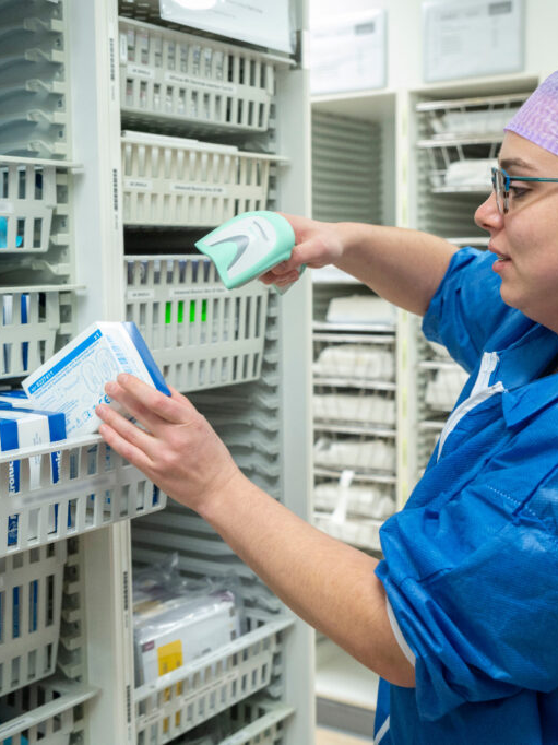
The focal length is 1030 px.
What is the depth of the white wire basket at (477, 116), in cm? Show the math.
Edge pixels: (414, 108), (525, 99)
Physical size: about 34.0 cm
Apparent size = sqrt((525 - 414)^2 + (108 - 99)^2) = 111 px
Depth = focal length * physical size / apparent size = 1030 * 34.0 / 111 = 315.5 cm
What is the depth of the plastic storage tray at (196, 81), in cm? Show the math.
Edge pixels: (119, 62), (274, 97)
Physical size: about 28.8 cm
Apparent size = sqrt((274 - 119)^2 + (97 - 62)^2) = 159 px
Depth = focal length * physical size / apparent size = 1030 * 28.8 / 159 = 186.6 cm
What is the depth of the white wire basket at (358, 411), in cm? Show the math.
Edge pixels: (312, 406), (395, 411)
Physical size: about 28.0 cm
Apparent size = sqrt((395 - 312)^2 + (411 - 406)^2) = 83 px
Depth = focal length * physical size / apparent size = 1030 * 28.0 / 83 = 347.5 cm
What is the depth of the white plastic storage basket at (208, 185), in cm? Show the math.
Edge pixels: (122, 177), (269, 196)
Physical size: about 27.1 cm
Apparent size = sqrt((269 - 122)^2 + (196 - 177)^2) = 148 px
Depth = focal length * physical size / apparent size = 1030 * 27.1 / 148 = 188.6 cm
